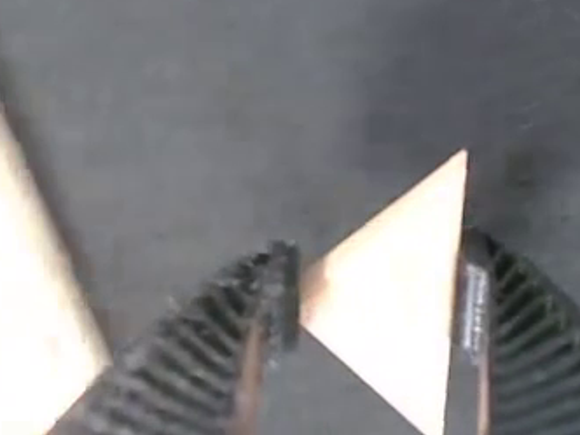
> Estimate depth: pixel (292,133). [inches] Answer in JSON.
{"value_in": 5.3}
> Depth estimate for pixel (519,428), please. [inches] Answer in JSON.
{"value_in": 3.4}
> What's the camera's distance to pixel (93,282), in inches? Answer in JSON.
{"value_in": 6.2}
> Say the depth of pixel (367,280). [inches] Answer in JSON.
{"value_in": 4.7}
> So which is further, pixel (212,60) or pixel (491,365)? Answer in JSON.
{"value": "pixel (212,60)"}
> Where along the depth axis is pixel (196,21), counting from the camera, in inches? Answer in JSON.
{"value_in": 5.0}
